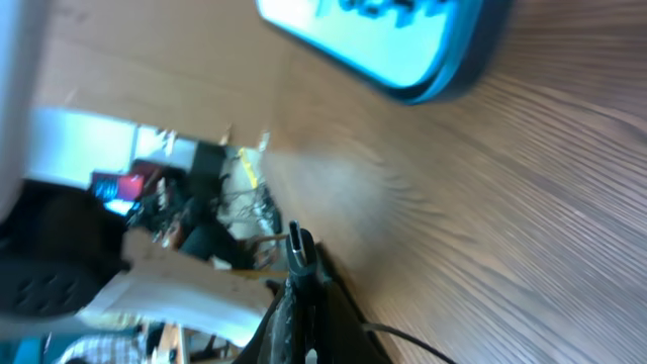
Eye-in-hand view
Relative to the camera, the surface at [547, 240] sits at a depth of 29.4 centimeters.
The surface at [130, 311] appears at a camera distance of 31.0 centimeters.
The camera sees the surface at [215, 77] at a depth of 80.5 centimeters.
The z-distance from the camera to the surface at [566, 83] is 29.9 centimeters.
